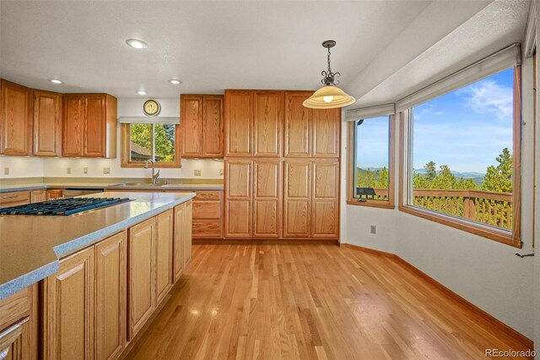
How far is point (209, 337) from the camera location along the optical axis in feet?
6.07

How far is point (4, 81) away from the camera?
382 cm

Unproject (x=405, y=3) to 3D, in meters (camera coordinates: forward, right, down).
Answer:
(2.04, 1.05, -1.37)

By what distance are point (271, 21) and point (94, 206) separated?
2.04m

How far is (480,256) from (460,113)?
55.3 inches

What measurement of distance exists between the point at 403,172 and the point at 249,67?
2444 millimetres

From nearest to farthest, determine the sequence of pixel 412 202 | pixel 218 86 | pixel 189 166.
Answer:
pixel 412 202, pixel 218 86, pixel 189 166

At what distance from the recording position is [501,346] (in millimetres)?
1791

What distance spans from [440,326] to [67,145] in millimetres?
5698

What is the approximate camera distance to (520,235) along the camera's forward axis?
6.22 feet

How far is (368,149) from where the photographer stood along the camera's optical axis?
159 inches

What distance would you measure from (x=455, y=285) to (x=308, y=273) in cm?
142

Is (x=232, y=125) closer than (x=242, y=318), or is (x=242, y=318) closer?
(x=242, y=318)

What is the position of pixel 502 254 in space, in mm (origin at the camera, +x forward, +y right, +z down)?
(2020, 1787, 574)

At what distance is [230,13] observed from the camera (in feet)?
7.20

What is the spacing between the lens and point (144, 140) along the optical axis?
4965 mm

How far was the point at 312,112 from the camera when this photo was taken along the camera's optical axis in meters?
4.21

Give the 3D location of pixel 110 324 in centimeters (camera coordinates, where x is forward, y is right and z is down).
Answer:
(139, -85, 76)

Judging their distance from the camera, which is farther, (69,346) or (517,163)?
(517,163)

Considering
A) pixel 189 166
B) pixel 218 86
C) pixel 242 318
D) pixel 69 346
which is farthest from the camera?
pixel 189 166

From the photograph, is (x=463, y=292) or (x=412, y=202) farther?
(x=412, y=202)

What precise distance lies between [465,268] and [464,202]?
0.67m

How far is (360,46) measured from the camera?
2.70 m
